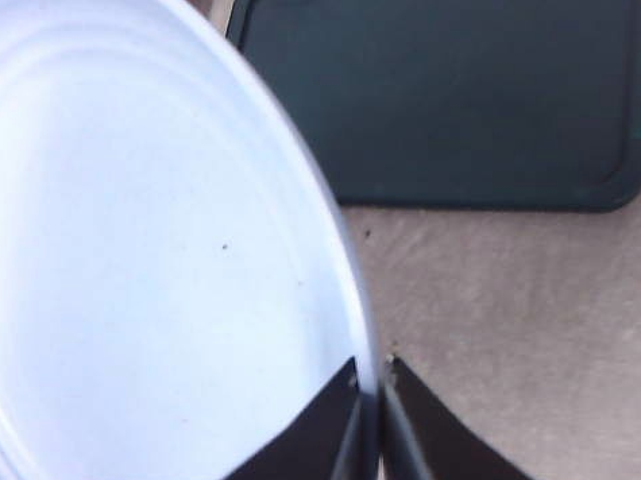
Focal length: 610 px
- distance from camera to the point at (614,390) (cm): 27
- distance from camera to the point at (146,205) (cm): 17
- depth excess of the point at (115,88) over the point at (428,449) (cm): 8
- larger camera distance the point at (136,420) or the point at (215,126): point at (136,420)
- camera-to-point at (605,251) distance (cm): 29
